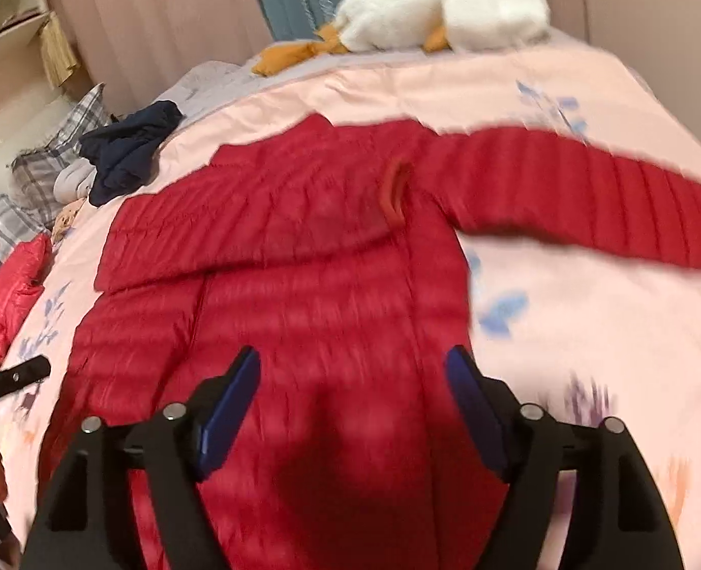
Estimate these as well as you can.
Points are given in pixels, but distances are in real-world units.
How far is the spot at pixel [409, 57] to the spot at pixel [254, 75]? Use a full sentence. As the crow flies, the spot at pixel [409, 57] to the spot at pixel [254, 75] is 0.511 m.
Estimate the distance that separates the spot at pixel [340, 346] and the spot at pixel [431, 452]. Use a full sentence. Measured point to point, the spot at pixel [340, 346] and the spot at pixel [431, 452] are 0.080 m apart.
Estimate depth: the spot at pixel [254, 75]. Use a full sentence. The depth of the spot at pixel [254, 75] is 0.731 m.
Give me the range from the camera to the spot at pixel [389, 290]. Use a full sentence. The camera sees the spot at pixel [389, 290] at a depth of 0.193 m.
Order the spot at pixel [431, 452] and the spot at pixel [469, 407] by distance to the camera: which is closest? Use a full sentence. Between the spot at pixel [431, 452] and the spot at pixel [469, 407], the lens is nearest to the spot at pixel [469, 407].
